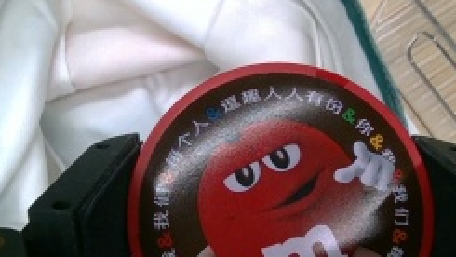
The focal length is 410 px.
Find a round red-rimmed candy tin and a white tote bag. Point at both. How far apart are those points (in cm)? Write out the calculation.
Round red-rimmed candy tin: at (281, 215), depth: about 8.1 cm
White tote bag: at (101, 23), depth: about 26.8 cm
Difference in the image plane: about 14.7 cm
Depth difference = 26.8 - 8.1 = 18.7 cm
Distance = sqrt(difference in the image plane^2 + depth difference^2) = sqrt(14.7^2 + 18.7^2) = 23.8 cm
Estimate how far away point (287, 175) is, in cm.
8.2
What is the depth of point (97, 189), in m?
0.076
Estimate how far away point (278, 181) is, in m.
0.082
